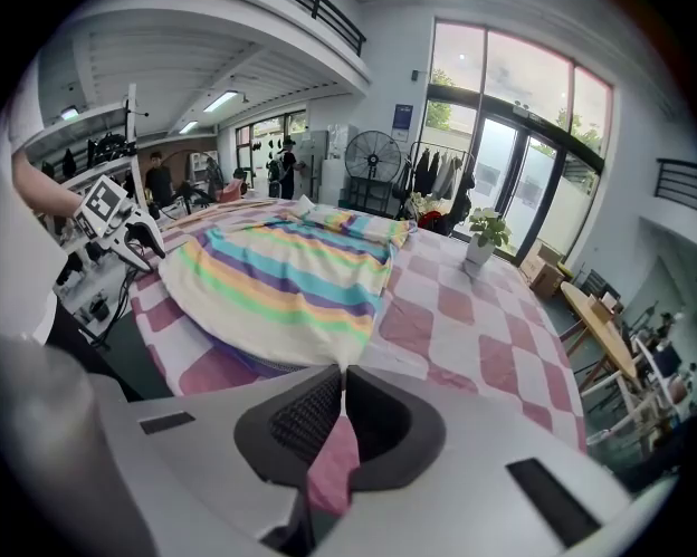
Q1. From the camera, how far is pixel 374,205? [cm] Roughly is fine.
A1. Approximately 312 centimeters.

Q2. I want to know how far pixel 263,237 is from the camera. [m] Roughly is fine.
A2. I'd say 0.35 meters.

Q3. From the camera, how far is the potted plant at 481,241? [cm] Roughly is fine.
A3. 34 centimeters or so.

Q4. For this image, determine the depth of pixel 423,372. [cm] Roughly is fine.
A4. Roughly 15 centimeters from the viewpoint.

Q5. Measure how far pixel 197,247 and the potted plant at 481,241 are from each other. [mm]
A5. Looks like 640 millimeters.

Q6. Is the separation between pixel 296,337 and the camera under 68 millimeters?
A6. No.

